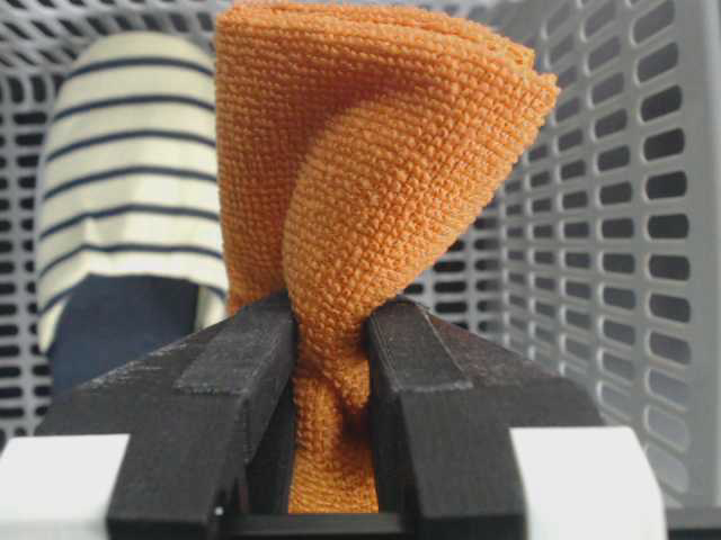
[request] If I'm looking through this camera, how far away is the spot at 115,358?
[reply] Somewhere near 13.8 inches.
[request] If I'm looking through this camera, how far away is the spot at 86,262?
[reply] Somewhere near 13.4 inches.
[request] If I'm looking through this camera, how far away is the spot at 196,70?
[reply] Somewhere near 14.6 inches.
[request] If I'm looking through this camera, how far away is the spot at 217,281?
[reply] Somewhere near 13.5 inches.
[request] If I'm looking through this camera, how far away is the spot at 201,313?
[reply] Somewhere near 13.9 inches.
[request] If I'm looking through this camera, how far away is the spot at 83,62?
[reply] Somewhere near 14.4 inches.
